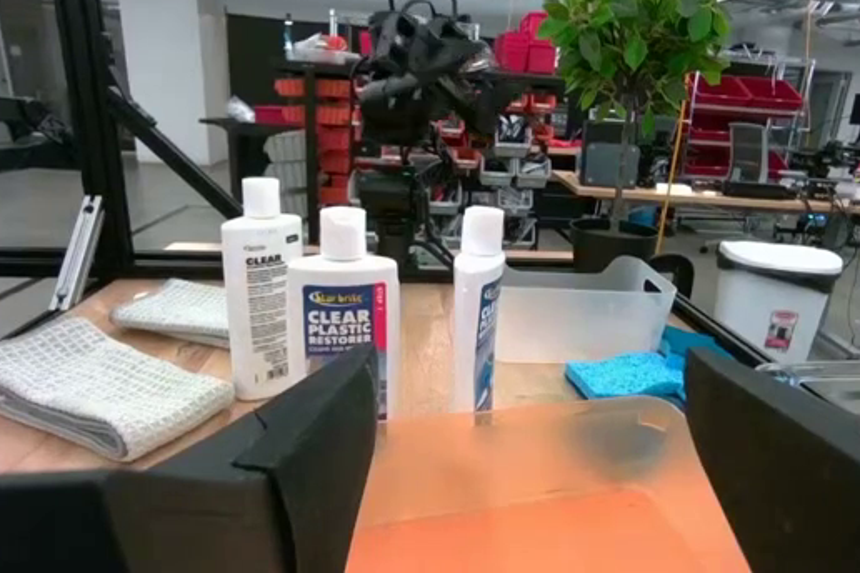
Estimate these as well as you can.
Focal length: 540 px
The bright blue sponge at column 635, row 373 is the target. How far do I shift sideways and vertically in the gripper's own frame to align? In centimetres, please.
Right by 12.9 cm; down by 20.1 cm.

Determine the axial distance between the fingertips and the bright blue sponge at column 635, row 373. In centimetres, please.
34.0 cm.

